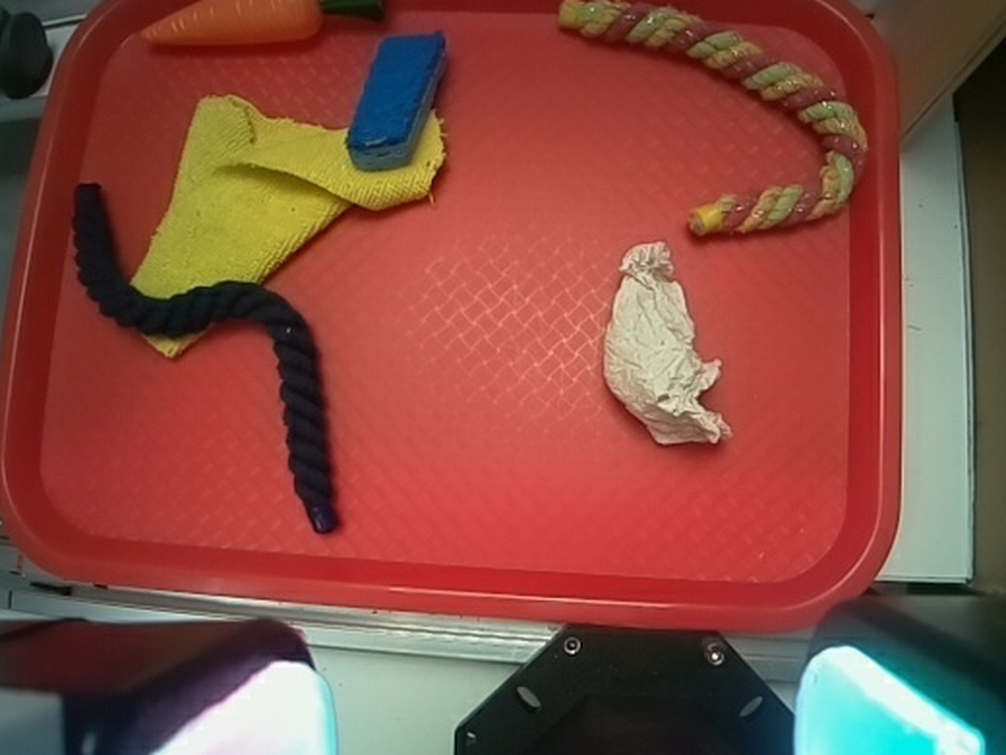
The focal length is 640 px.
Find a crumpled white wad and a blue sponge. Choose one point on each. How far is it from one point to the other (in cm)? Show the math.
Crumpled white wad: pixel (662, 343), depth ≈ 25.1 cm
Blue sponge: pixel (395, 97), depth ≈ 27.3 cm
Gap in the image plane ≈ 15.7 cm
Depth gap = 27.3 - 25.1 = 2.2 cm
Distance = √(gap in the image plane² + depth gap²) = √(15.7² + 2.2²) = 15.9 cm
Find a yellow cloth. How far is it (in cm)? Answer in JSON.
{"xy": [267, 177], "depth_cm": 28.8}
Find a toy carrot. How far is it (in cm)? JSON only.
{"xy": [246, 10], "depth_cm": 28.9}
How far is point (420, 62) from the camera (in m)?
0.278
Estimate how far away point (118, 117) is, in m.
0.304
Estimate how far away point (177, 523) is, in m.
0.285
